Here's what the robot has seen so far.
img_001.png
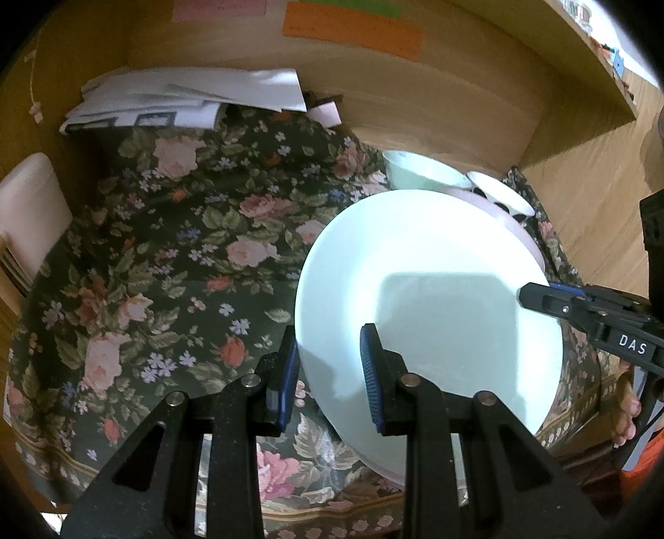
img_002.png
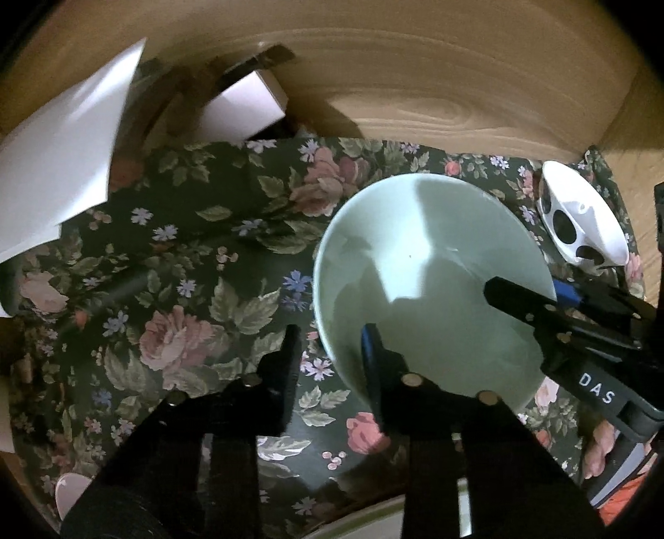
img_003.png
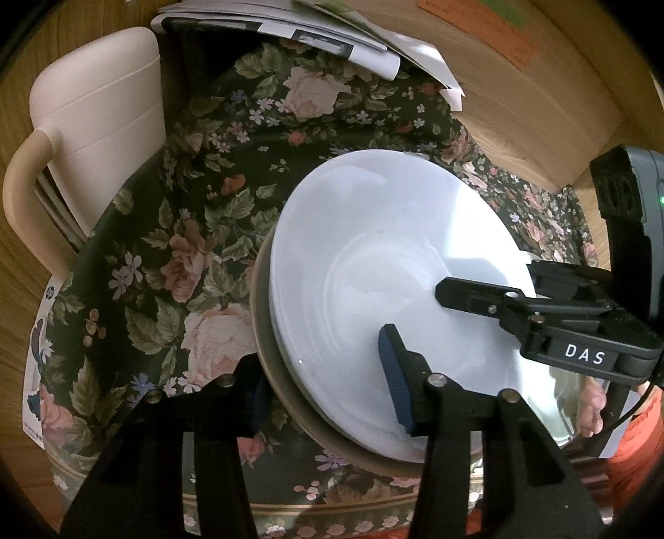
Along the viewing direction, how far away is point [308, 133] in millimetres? 240
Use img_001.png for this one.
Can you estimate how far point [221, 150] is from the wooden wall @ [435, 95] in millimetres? 351
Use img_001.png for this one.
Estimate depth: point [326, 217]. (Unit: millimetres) 285
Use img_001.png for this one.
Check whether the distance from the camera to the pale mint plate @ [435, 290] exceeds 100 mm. Yes.
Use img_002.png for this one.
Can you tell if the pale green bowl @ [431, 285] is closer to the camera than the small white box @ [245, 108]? No.
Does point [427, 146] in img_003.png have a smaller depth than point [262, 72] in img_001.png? No.
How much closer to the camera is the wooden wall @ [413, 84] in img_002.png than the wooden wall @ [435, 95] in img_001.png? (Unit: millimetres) 165
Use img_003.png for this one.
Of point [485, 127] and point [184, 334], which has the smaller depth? point [184, 334]
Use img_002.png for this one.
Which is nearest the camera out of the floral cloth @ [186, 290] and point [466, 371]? point [466, 371]
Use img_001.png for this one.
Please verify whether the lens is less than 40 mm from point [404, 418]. No.
